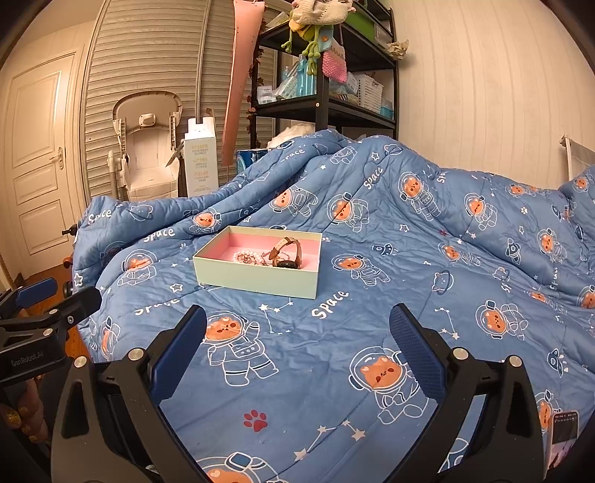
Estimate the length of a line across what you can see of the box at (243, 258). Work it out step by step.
Actual span ≈ 22.1 cm
Endpoints: (195, 254), (318, 266)
Span in the image = √((318 − 195)² + (266 − 254)²) = 124 px
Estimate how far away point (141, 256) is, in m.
0.374
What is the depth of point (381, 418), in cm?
15.4
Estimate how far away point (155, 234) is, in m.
0.436
